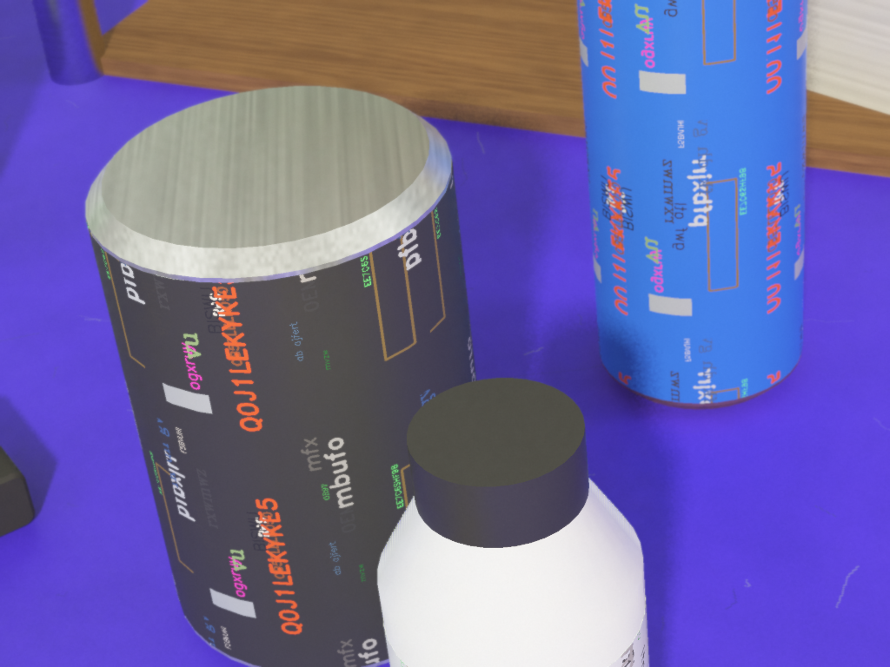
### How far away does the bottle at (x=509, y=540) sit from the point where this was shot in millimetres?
298

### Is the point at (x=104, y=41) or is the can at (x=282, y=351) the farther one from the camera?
point at (x=104, y=41)

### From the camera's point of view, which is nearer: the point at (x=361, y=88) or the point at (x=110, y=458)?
point at (x=110, y=458)

